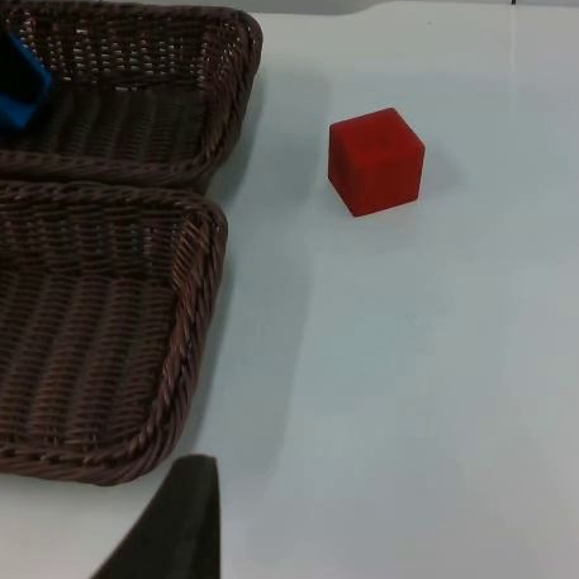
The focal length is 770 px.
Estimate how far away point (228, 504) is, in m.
0.407
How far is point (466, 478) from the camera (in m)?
0.409
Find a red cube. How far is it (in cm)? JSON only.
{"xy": [375, 162], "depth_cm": 50.9}
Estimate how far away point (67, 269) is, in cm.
50.2
